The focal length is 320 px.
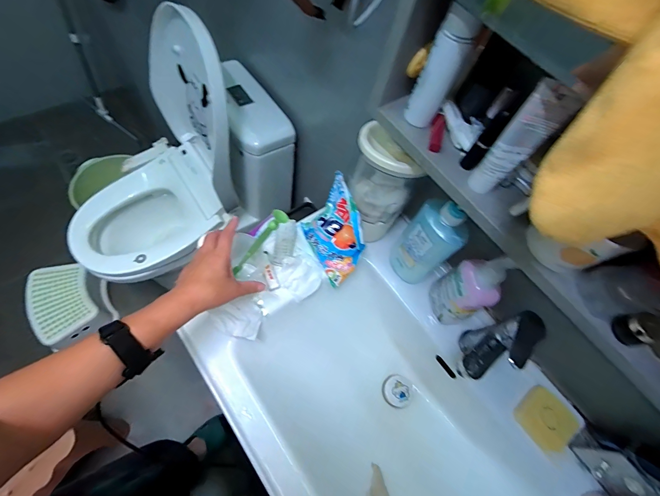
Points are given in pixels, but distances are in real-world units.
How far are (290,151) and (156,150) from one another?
1.349 ft

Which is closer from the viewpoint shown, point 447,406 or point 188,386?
point 447,406

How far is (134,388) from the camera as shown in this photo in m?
1.13

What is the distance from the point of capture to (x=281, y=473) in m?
0.49

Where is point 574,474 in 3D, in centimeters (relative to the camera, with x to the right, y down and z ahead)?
(42.6, 39.4, 55.0)

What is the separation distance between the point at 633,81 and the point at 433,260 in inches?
14.98

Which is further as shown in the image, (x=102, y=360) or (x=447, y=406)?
(x=447, y=406)

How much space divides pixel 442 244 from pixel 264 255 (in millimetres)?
331

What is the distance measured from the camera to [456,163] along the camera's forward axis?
0.39 metres

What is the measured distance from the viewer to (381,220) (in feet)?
1.94

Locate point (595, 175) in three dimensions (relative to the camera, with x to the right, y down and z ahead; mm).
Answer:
(182, -50, 216)

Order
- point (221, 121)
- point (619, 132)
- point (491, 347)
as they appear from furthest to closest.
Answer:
point (221, 121) > point (491, 347) > point (619, 132)

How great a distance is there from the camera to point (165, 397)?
3.792 feet

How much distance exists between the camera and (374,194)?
57.8 centimetres

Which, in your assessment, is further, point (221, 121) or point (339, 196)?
point (221, 121)

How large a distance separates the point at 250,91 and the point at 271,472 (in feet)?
2.98

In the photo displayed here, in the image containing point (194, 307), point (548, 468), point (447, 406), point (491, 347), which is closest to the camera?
point (194, 307)

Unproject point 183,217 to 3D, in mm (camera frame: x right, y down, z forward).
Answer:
(-476, -98, 1026)

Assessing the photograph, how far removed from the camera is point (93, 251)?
3.076ft

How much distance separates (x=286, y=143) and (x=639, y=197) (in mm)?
809

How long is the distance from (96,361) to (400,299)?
1.877 feet

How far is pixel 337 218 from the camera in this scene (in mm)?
609

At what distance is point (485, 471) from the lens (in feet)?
1.88
